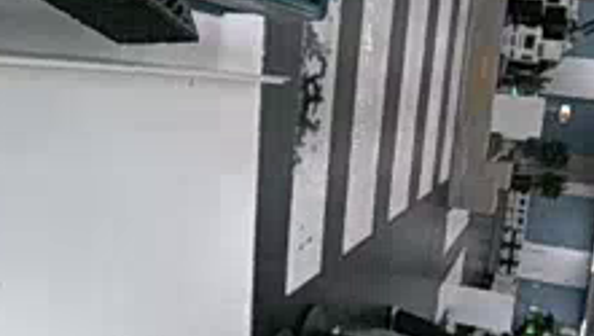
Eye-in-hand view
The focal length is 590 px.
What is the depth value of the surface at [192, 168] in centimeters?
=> The surface at [192, 168] sits about 63cm away.
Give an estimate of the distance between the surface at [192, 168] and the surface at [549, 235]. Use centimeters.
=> About 1423cm, straight-line.
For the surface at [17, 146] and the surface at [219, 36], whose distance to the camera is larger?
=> That's the surface at [219, 36].
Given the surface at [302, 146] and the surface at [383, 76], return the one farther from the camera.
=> The surface at [383, 76] is further.
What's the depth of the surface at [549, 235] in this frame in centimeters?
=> 1332cm.
